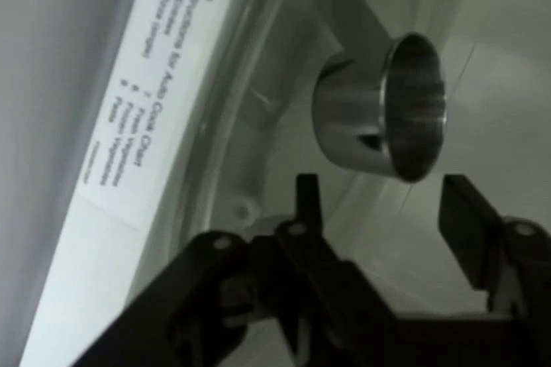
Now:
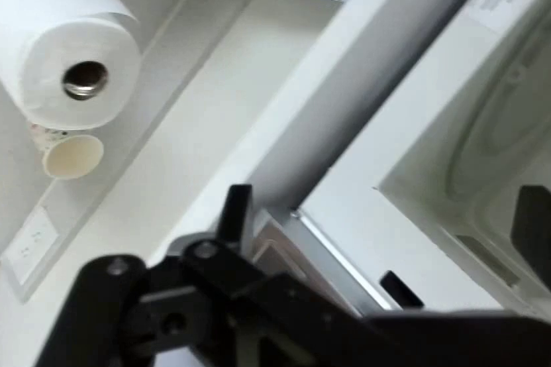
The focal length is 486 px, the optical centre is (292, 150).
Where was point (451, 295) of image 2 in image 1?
out of view
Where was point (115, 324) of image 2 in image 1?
on the gripper
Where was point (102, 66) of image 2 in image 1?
out of view
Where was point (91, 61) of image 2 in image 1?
out of view
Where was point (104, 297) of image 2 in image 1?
on the gripper
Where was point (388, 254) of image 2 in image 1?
out of view
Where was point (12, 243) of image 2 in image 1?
out of view
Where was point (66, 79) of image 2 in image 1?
out of view
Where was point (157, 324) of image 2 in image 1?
on the gripper
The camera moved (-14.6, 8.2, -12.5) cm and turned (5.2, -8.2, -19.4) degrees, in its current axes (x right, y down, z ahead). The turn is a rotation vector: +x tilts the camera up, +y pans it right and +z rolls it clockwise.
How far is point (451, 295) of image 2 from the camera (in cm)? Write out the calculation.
In image 1: out of view, so can't triangulate
Depth ≈ 26.8 cm
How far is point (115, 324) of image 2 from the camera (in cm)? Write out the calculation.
In image 1: it moves with the camera, so can't triangulate
Depth ≈ 9.0 cm
